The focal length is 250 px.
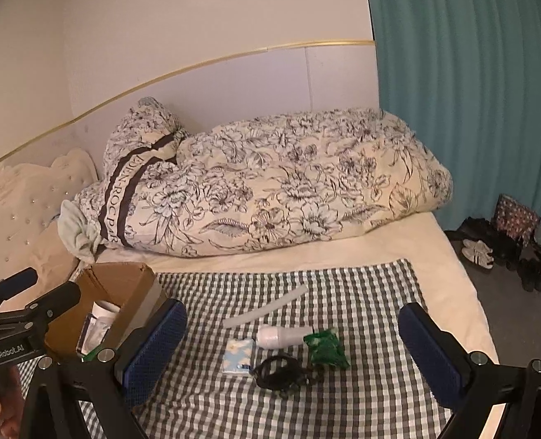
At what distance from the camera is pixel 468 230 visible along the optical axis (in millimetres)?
1299

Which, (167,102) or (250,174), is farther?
(167,102)

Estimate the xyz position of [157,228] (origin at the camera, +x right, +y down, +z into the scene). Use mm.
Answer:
(-319, 22, 672)

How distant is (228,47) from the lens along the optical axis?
3.482 ft

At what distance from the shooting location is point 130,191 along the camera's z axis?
0.70m

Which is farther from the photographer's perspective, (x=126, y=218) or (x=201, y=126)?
(x=201, y=126)

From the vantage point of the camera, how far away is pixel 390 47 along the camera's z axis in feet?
3.04

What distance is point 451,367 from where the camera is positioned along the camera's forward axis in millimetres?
55

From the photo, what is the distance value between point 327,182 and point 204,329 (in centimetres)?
47.0

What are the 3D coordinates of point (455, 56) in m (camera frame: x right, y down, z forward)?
(0.916, -0.861, 0.842)

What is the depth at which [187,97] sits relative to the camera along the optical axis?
123.7 centimetres

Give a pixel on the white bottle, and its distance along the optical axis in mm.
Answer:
[279,337], 409 mm

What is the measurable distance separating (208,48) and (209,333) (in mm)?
1285

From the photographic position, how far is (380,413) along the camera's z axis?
0.884ft

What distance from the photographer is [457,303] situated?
381 mm

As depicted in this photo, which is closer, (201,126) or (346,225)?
(346,225)

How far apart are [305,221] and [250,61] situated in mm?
929

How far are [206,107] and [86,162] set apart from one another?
109.9 cm
